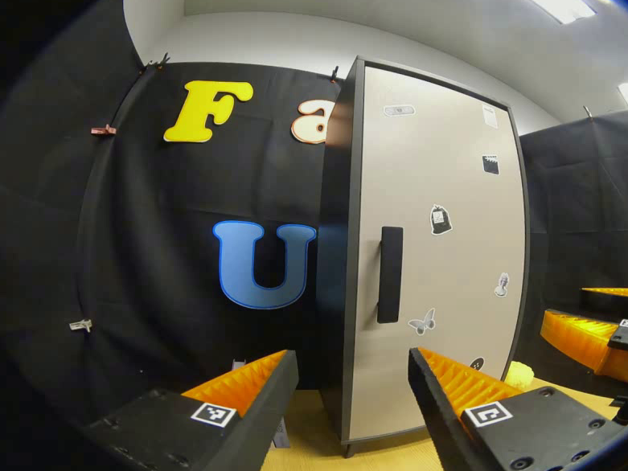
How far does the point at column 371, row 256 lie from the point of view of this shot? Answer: approximately 35.2 centimeters
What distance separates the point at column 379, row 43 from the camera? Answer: approximately 100.3 centimeters
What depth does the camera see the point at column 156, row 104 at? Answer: approximately 70.9 centimeters
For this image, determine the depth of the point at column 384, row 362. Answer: approximately 35.0 centimeters
